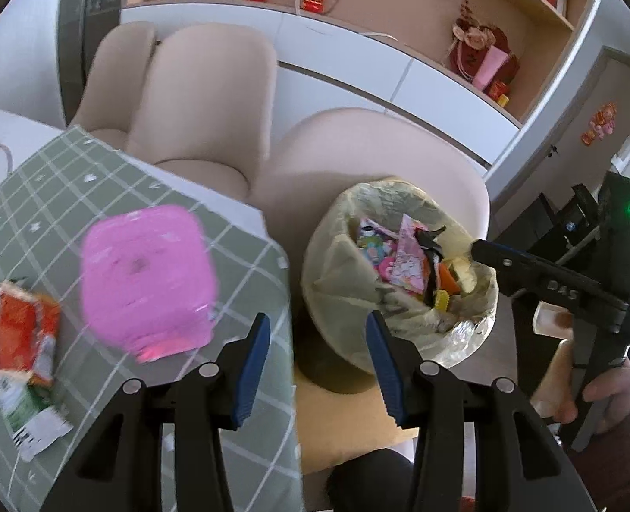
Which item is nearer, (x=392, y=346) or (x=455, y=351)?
(x=392, y=346)

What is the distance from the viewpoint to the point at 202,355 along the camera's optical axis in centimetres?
19.0

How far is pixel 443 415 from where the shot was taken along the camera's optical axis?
0.054 metres

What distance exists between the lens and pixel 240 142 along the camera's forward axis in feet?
2.448

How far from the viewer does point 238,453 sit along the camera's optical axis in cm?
15.3

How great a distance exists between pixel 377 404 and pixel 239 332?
332 millimetres

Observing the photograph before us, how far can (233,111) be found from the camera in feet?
2.224

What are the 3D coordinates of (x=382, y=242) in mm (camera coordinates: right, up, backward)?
(77, 15, -294)

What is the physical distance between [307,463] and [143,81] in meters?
1.025

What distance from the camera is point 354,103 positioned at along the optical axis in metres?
0.746

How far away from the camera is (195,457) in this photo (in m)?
0.043

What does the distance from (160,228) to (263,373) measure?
0.137 metres

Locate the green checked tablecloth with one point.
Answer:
(61, 205)

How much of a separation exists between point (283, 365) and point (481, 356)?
4.769 feet

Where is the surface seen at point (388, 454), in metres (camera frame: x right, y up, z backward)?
(0.142, -0.385, -0.394)

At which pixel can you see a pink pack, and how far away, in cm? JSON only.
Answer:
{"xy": [147, 283], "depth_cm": 11.7}

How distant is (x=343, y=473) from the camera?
1.179 ft

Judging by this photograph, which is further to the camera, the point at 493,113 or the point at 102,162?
the point at 493,113
